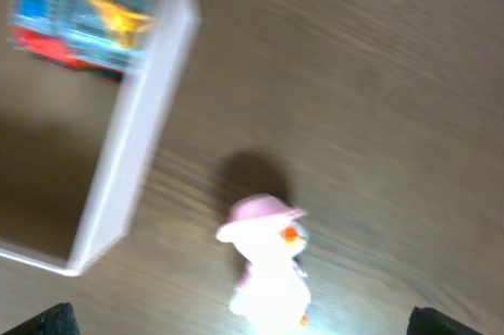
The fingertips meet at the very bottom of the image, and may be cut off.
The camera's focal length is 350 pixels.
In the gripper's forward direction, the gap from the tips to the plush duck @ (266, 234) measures 14.9 cm.
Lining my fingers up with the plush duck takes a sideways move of 1.3 cm to the right.
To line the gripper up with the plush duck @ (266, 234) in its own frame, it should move 1.3 cm to the right and 6.1 cm down.
